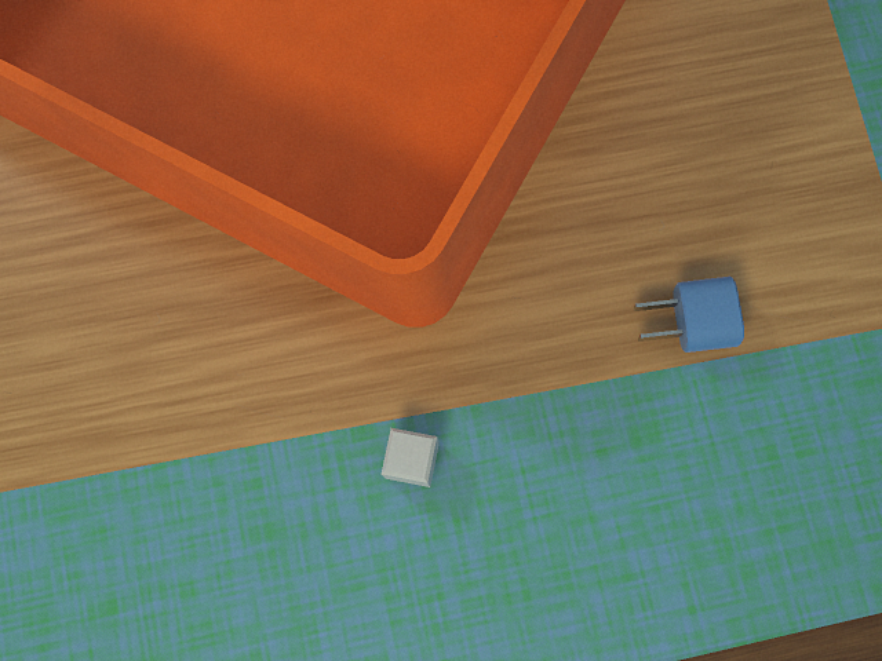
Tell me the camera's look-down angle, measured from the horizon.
75°
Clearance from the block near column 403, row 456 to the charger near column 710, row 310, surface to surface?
9 centimeters
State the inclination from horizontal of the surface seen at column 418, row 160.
0°
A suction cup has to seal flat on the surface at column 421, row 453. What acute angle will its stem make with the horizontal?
89°
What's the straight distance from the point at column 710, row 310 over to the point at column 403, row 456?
13 centimeters
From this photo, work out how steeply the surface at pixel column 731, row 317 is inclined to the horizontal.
1°
